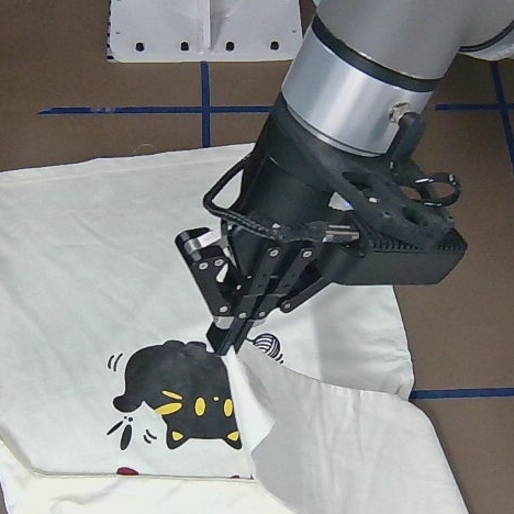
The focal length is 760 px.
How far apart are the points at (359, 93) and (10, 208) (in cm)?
65.1
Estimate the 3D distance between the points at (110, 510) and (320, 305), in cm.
32.3
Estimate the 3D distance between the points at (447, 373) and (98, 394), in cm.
39.1
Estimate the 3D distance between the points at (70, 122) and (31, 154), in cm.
6.6
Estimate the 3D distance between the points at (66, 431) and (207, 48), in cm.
53.3
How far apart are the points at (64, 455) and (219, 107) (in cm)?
49.2
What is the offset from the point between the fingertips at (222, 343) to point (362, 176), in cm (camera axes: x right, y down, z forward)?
8.1, -9.5, -13.8
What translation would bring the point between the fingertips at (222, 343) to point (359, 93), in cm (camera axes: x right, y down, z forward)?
7.7, -13.3, -15.8
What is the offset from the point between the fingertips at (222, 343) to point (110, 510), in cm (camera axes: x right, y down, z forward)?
-12.5, 18.1, 23.0
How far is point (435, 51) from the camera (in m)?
0.370
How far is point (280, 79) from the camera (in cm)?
102.4
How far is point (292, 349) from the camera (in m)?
0.860
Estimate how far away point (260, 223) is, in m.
0.443
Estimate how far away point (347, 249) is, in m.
0.363
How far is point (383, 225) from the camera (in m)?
0.368
